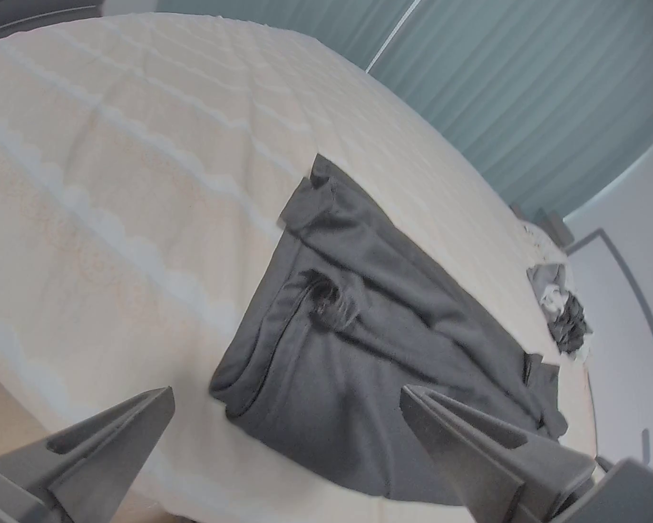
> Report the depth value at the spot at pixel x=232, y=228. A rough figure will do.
Maybe 0.15 m.
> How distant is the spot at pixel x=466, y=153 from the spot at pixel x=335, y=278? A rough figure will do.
Roughly 1.76 m in a straight line.
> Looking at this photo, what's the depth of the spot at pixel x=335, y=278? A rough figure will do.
0.17 m or so.
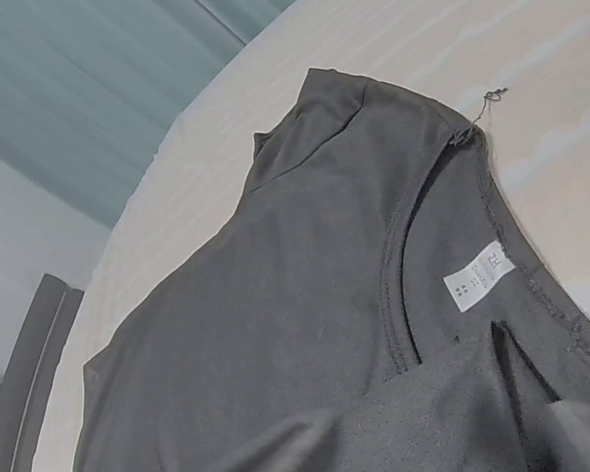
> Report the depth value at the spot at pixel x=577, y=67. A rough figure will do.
Maybe 0.16 m.
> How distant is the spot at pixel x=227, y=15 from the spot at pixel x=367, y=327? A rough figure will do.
Roughly 1.71 m in a straight line.
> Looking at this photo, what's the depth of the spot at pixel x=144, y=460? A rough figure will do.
0.31 m or so.
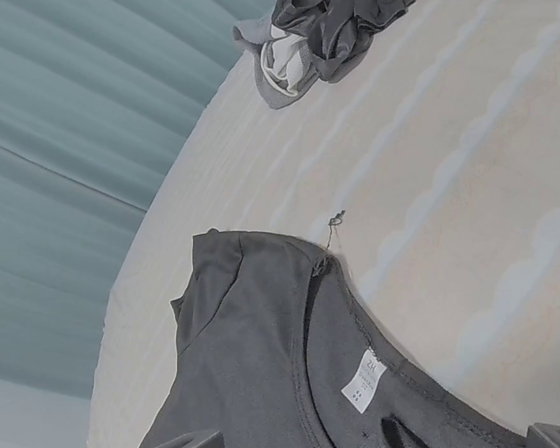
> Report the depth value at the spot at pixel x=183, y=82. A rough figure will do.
Maybe 1.48 m.
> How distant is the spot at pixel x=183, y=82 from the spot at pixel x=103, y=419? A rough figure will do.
Roughly 1.33 m in a straight line.
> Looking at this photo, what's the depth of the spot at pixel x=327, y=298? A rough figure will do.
0.21 m or so.
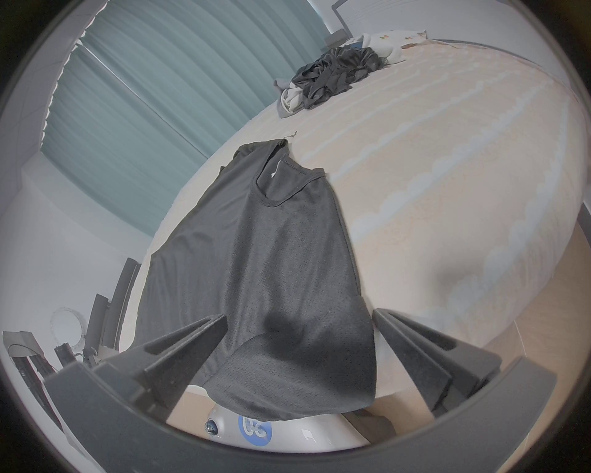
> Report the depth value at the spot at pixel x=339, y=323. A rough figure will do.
Maybe 0.08 m.
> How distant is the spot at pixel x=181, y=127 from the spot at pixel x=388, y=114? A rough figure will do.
Roughly 1.82 m in a straight line.
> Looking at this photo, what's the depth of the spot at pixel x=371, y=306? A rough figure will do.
0.08 m or so.
